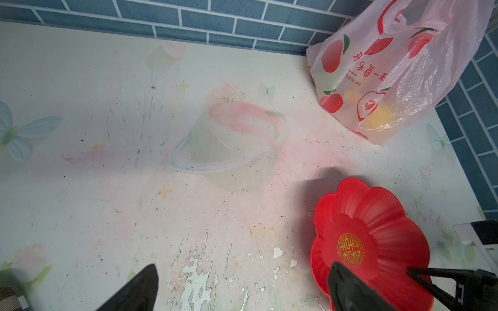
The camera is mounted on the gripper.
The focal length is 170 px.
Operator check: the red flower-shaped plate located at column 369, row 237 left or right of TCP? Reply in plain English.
The lateral correction needed for the red flower-shaped plate located at column 369, row 237 is to the right.
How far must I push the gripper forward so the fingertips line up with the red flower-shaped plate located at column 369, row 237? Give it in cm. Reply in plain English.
The red flower-shaped plate located at column 369, row 237 lies ahead of the gripper tips, along the gripper axis, by 20.2 cm.
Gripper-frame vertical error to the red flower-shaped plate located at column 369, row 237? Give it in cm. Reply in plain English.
The TCP, moving up or down in the end effector's frame to center on the red flower-shaped plate located at column 369, row 237, needs to go 20.0 cm down.
